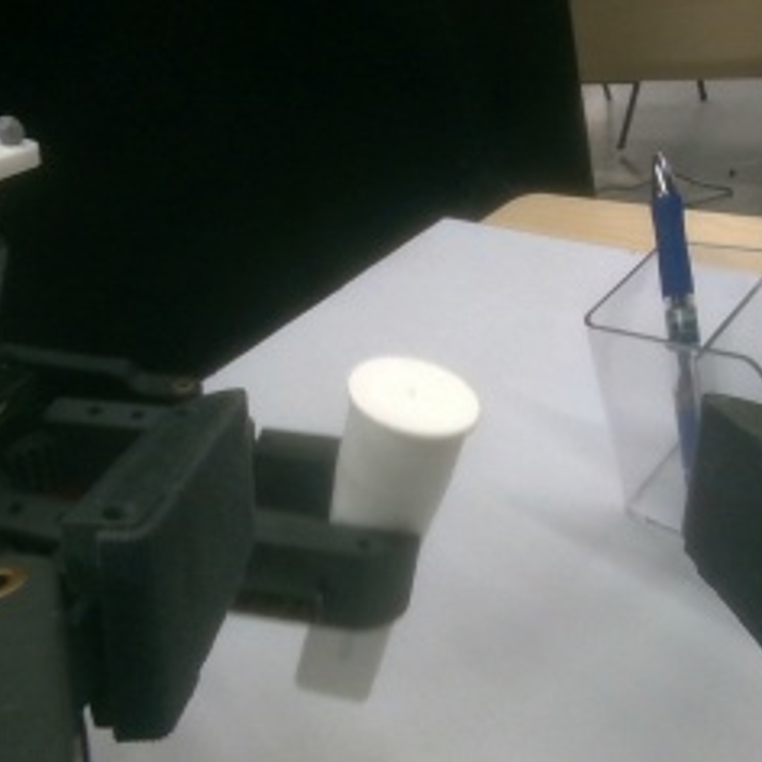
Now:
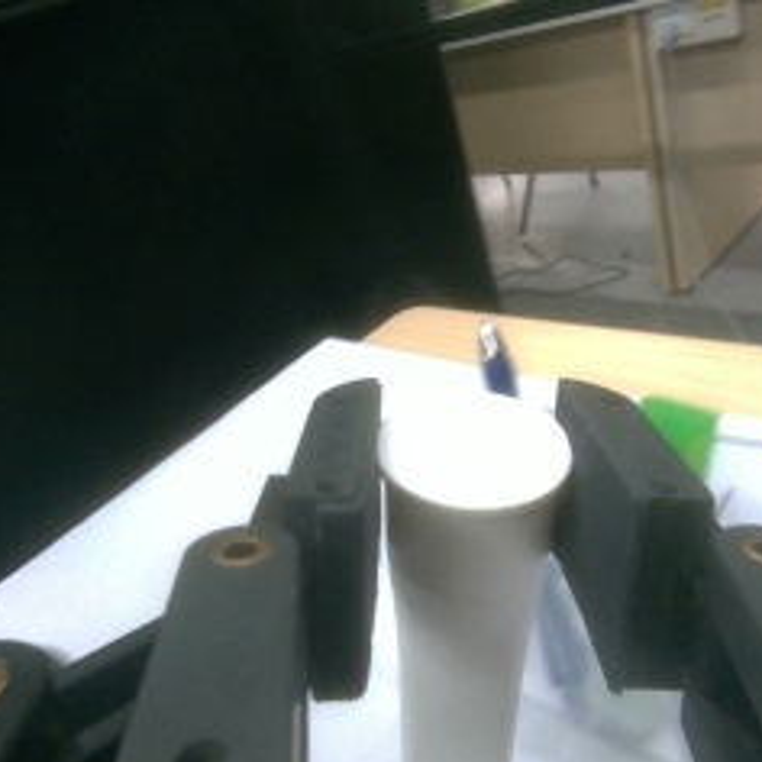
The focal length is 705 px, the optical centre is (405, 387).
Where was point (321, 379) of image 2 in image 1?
[444, 255]
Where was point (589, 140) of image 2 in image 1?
[707, 44]
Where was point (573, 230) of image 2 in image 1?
[676, 146]
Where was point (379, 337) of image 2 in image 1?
[499, 219]
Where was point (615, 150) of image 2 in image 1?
[733, 55]
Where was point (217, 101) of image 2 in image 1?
out of view
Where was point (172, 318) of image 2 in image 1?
[278, 207]
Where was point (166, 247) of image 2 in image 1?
[274, 134]
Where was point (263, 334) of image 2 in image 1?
[361, 230]
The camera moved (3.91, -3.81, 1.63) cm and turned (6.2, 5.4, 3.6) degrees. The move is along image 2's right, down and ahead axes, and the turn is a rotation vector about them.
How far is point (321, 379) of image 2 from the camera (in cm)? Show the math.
In image 1: (444, 255)
Lens distortion: small
Without the rotation = (444, 255) rotated by (-6.2, -5.4, -3.6) degrees = (372, 333)
Disparity in x = 372 - 321 = 51 px
Pixels from centre = 372 - 405 = -33 px
Depth = (focal length × move right - pixels from centre × move ahead) / disparity = (705 × 3.91 - (-33) × 1.63) / 51 = (2756.55 - (-53.79)) / 51 = 2810.34 / 51 = 55.1 cm
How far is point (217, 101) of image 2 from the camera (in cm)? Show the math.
In image 1: out of view, so can't triangulate
Estimated depth ≈ 105.8 cm
